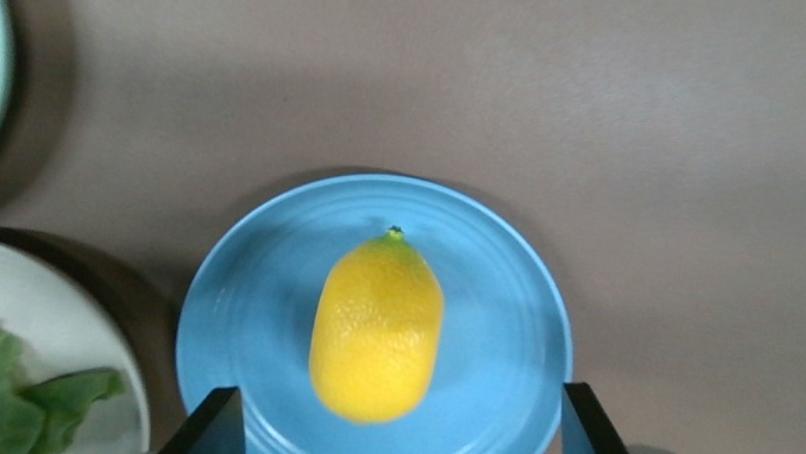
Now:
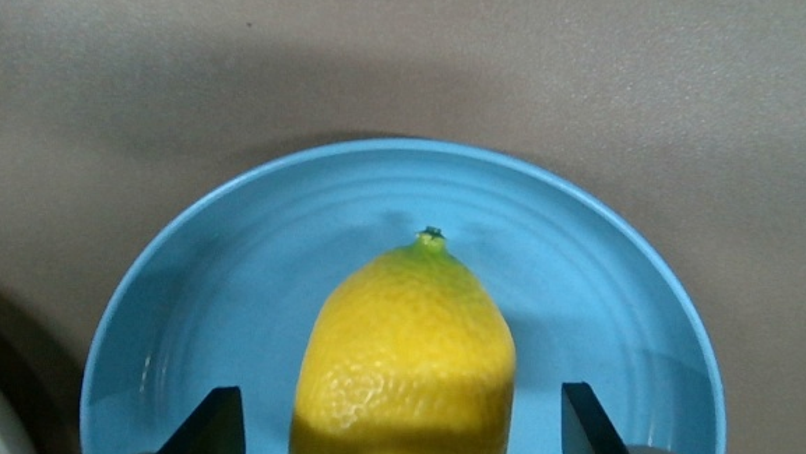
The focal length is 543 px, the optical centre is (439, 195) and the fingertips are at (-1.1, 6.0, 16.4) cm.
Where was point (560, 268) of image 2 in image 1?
[476, 253]
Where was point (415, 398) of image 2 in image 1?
[383, 317]
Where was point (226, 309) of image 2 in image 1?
[269, 270]
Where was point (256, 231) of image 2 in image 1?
[288, 226]
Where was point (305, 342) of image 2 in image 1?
[321, 288]
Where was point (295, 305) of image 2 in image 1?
[313, 267]
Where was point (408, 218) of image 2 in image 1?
[382, 220]
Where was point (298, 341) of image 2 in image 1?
[316, 287]
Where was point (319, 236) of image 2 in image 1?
[327, 230]
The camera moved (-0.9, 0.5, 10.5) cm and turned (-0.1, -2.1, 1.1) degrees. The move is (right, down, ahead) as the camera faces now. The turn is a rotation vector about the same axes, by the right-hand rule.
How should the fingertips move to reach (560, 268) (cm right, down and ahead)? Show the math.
Match in image 1: (476, 253)
Lens distortion: small
Without the rotation = (476, 253) rotated by (0.1, 2.1, -1.1) degrees = (497, 251)
Parallax in x = 497 − 560 = -63 px
Pixels from centre = 497 − 439 = 58 px
Depth = (focal length × move right − pixels from centre × move ahead) / parallax = (543 × (-0.9) − 58 × 10.5) / (-63) = (-488.7 − 609) / (-63) = -1097.7 / (-63) = 17.4 cm
Right of the camera = (x − centre x) × depth / focal length = (560 − 439) × 17.4 / 543 = 3.9 cm
Down from the camera = (y − centre y) × depth / focal length = (268 − 195) × 17.4 / 543 = 2.3 cm
Offset = (right, down, depth) − fingertips = (3.9, 2.3, 17.4) − (-1.1, 6.0, 16.4) = (5.0, -3.7, 1.0) cm
Between the fingers? no
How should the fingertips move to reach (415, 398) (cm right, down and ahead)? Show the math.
Match in image 1: (383, 317)
Lens distortion: small
Without the rotation = (383, 317) rotated by (0.1, 2.1, -1.1) degrees = (405, 316)
Parallax in y = 316 − 398 = -82 px
Pixels from centre = 316 − 195 = 121 px
Depth = (focal length × move down − pixels from centre × move ahead) / parallax = (543 × 0.5 − 121 × 10.5) / (-82) = (271.5 − 1270.5) / (-82) = -999 / (-82) = 12.2 cm
Right of the camera = (x − centre x) × depth / focal length = (415 − 439) × 12.2 / 543 = -0.5 cm
Down from the camera = (y − centre y) × depth / focal length = (398 − 195) × 12.2 / 543 = 4.6 cm
Offset = (right, down, depth) − fingertips = (-0.5, 4.6, 12.2) − (-1.1, 6.0, 16.4) = (0.6, -1.4, -4.2) cm
Between the fingers? no
